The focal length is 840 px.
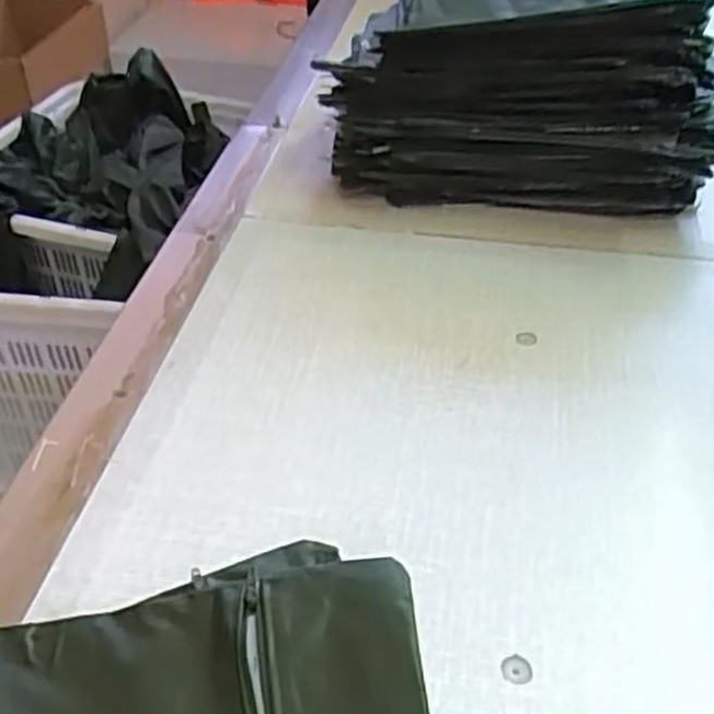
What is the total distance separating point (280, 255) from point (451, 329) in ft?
0.504

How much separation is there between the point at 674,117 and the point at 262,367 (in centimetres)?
36.5

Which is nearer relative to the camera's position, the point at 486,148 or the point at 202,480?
the point at 202,480

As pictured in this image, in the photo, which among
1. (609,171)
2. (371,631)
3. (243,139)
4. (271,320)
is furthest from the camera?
(243,139)

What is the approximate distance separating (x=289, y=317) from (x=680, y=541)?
0.948 ft

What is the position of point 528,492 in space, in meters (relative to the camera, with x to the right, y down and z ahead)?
(0.094, 0.074, 0.460)

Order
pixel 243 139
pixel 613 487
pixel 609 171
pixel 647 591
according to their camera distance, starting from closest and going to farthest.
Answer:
pixel 647 591
pixel 613 487
pixel 609 171
pixel 243 139

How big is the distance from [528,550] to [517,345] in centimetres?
16.7

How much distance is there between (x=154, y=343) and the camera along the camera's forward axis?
0.568 m

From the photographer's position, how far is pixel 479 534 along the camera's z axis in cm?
44.2

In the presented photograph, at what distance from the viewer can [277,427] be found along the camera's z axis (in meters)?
0.497

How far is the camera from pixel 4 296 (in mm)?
1282

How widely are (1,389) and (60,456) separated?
973 millimetres

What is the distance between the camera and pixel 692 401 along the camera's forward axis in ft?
1.703

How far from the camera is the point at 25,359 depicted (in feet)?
4.372

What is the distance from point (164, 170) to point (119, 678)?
118.5 cm

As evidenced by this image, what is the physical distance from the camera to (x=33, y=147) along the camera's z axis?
5.423 ft

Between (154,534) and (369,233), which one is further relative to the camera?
(369,233)

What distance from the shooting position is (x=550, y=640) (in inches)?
15.65

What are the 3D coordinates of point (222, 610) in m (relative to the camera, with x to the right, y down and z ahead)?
(-0.060, 0.113, 0.375)

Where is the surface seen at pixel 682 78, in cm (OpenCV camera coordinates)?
(24.0, -20.6, 61.2)

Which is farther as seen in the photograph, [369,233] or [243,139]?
[243,139]

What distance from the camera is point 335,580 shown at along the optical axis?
1.231 ft
